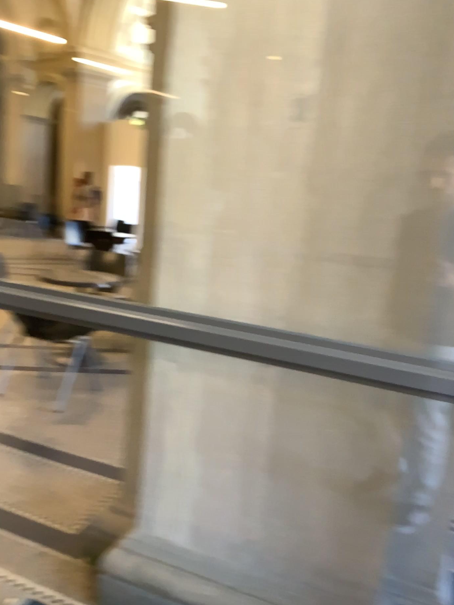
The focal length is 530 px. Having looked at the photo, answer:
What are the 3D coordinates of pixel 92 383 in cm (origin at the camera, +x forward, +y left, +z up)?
(390, 98, -59)

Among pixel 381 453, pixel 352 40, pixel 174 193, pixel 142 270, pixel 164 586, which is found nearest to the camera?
pixel 352 40

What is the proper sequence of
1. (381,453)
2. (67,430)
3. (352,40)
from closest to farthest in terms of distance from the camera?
(352,40)
(381,453)
(67,430)

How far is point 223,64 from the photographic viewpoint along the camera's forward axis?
5.05 feet

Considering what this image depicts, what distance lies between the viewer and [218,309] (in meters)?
1.66

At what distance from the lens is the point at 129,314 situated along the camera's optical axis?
131 centimetres

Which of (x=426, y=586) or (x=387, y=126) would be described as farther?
(x=426, y=586)

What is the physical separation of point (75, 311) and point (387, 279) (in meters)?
0.84

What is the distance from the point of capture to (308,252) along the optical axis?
153 cm

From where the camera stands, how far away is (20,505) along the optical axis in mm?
2443

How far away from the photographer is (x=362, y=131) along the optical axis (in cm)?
143

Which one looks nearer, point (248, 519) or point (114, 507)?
point (248, 519)

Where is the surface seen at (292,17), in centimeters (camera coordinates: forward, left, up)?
(145, -18, 78)

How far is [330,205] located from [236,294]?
386 millimetres

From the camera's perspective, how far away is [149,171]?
72.3 inches

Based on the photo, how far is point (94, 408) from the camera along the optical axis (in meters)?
3.50

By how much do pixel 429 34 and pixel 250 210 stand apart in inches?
25.1

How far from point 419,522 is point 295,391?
61cm

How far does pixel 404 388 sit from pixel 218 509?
3.04 feet

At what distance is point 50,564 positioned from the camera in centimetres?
208

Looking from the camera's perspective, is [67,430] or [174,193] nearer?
[174,193]

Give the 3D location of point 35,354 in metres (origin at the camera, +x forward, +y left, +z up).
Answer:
(4.18, 1.50, -0.40)

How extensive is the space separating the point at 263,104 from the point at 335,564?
139 centimetres
